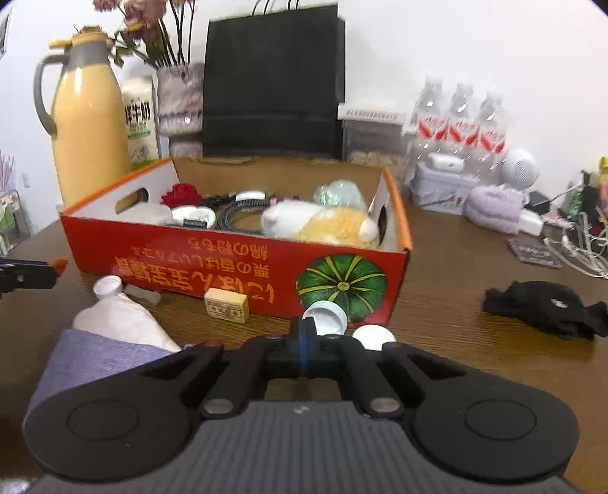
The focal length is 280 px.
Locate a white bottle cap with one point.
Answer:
[328,314]

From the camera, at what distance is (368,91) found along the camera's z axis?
1.521 feet

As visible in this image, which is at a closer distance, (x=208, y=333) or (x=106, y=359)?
(x=106, y=359)

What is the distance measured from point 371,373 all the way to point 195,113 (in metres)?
0.54

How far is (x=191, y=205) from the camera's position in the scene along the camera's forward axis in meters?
0.37

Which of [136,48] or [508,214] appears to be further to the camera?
[136,48]

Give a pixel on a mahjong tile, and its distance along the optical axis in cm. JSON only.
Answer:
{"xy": [227, 305], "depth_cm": 19.6}

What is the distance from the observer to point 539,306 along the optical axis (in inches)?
6.86

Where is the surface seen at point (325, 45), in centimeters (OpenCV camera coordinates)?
(3.3, -31.9, 34.8)

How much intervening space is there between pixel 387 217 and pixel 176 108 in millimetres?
448

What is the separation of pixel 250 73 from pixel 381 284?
0.42 metres

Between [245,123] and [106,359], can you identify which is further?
[245,123]

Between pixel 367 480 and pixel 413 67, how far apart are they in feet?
1.88

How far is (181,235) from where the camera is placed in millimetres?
185

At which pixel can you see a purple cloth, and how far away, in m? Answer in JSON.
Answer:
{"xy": [95, 359], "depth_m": 0.143}

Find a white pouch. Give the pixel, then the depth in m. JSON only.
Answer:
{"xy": [122, 317], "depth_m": 0.183}

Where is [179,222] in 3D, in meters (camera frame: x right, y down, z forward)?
(-0.141, -0.036, 0.300)

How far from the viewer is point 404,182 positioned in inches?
17.14

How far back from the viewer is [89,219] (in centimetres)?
19.8

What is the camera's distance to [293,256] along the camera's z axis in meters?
0.18

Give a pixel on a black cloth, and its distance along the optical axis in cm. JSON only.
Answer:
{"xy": [543, 308], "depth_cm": 17.2}

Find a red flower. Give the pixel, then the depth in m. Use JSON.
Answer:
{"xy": [181, 194], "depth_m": 0.360}

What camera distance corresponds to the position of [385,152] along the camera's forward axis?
41.3 centimetres
